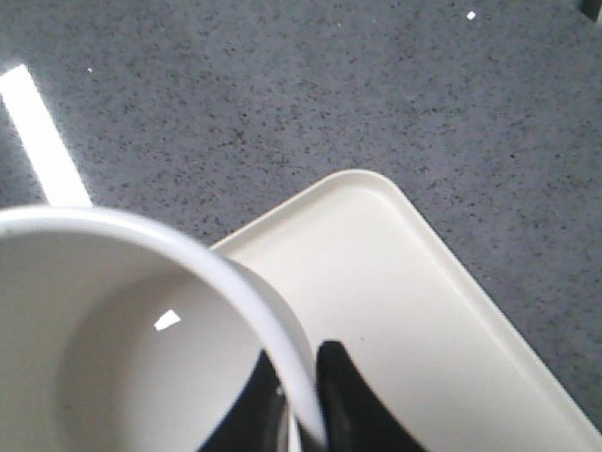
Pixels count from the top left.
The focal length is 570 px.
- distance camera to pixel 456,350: 32 centimeters
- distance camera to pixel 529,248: 34 centimeters
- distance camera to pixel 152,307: 17 centimeters
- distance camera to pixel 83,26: 49 centimeters
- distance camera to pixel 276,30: 45 centimeters
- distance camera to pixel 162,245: 10 centimeters
